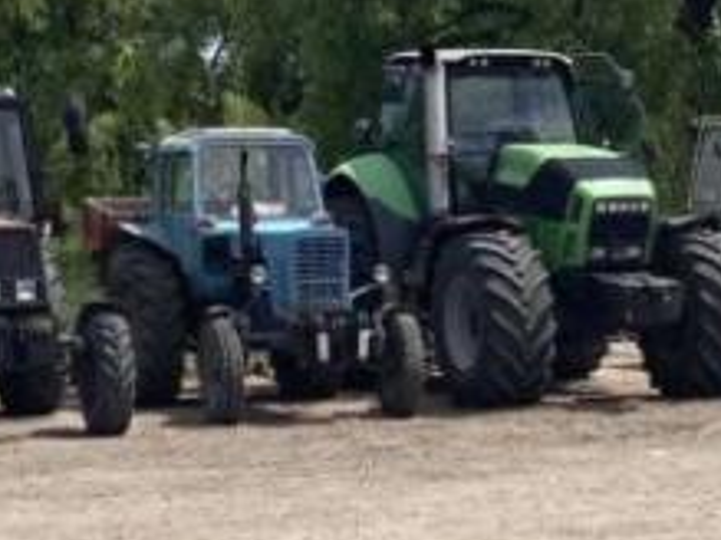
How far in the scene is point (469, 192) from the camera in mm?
21814

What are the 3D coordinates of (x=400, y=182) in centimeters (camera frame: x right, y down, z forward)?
(32, -71, 2217)

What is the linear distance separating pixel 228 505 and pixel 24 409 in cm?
617

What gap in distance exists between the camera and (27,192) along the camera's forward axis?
20.8 m

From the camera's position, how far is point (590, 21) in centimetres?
3023

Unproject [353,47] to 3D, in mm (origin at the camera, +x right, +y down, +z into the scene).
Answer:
(-71, -2492, 30807)

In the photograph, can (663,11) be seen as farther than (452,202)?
Yes

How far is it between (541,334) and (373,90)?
10614 millimetres

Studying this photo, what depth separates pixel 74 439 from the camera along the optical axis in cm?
1983

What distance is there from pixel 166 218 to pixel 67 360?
6.09ft

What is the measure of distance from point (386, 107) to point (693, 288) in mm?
3035

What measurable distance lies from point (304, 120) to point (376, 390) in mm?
9827

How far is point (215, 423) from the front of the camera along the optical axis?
20.8 m

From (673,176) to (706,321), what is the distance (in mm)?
10433

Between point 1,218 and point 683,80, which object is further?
point 683,80

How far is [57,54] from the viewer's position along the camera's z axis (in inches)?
1958

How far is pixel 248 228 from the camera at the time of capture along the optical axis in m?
21.5

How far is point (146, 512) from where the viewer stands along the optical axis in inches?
610

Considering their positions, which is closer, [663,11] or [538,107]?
[538,107]

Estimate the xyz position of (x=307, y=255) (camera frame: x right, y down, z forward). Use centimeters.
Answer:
(-40, -11, 2090)

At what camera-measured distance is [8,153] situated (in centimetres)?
2091
